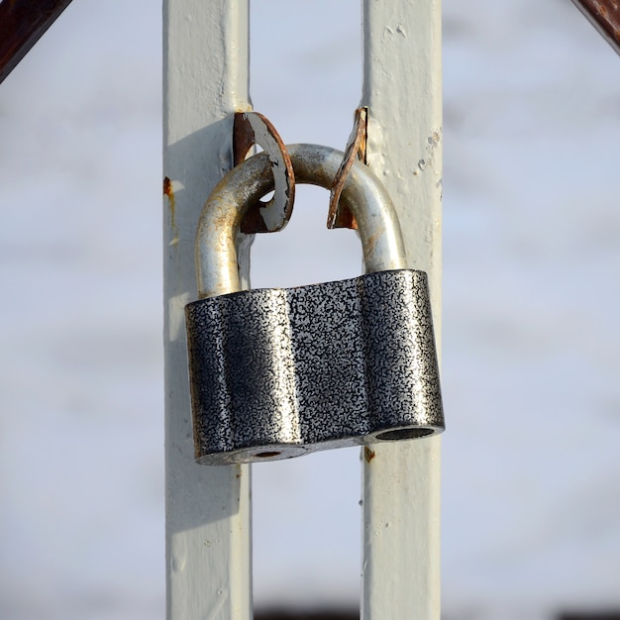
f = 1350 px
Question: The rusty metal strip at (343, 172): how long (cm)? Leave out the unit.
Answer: 3.9

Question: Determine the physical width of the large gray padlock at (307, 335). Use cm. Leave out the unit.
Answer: 7.5

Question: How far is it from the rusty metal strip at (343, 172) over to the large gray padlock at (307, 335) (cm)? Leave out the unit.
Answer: 5.2

